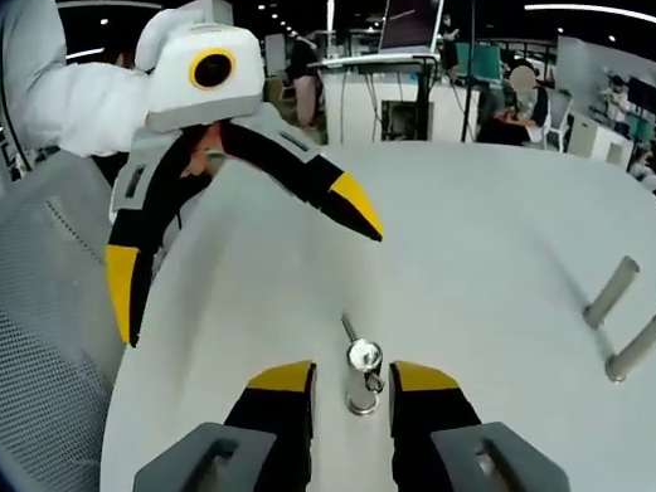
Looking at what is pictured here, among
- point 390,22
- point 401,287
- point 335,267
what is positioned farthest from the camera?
point 390,22

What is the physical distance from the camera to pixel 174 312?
0.19 m

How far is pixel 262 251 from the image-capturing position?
24.5cm

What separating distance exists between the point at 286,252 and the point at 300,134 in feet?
0.35

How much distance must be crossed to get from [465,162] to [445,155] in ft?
0.14

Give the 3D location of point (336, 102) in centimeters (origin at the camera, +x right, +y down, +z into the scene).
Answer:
(5.8, -106.1, 179.2)

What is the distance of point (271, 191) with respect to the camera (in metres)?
0.34

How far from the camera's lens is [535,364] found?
0.417 ft

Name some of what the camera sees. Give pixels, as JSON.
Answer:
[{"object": "metal pin", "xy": [360, 381]}]

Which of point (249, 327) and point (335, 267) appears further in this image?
point (335, 267)

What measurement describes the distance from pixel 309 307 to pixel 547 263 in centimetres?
22.7

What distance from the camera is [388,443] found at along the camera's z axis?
0.361 ft

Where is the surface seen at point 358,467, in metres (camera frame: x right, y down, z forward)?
(0.014, 0.112, 0.101)

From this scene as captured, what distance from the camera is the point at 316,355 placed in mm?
159

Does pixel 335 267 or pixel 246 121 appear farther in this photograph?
pixel 335 267

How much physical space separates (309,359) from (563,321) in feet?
0.65

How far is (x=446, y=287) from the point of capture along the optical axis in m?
0.19

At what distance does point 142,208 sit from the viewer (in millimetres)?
120
